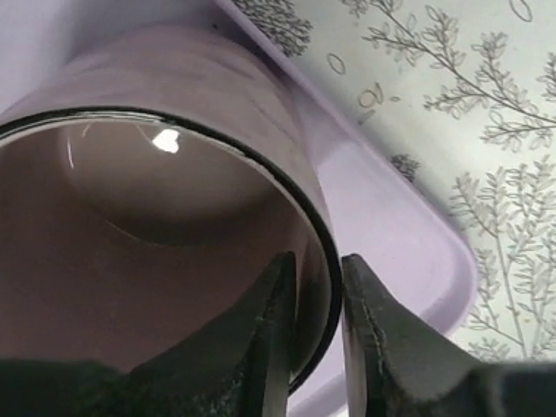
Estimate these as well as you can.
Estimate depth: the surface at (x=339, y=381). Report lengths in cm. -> 25.6 centimeters
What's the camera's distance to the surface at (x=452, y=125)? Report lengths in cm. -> 20.1 centimeters
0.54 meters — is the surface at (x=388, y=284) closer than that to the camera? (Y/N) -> Y
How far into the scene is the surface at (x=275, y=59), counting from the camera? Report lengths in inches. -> 7.2 inches
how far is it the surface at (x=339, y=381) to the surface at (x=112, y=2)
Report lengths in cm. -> 17.8 centimeters
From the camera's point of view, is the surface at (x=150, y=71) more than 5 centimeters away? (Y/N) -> Y
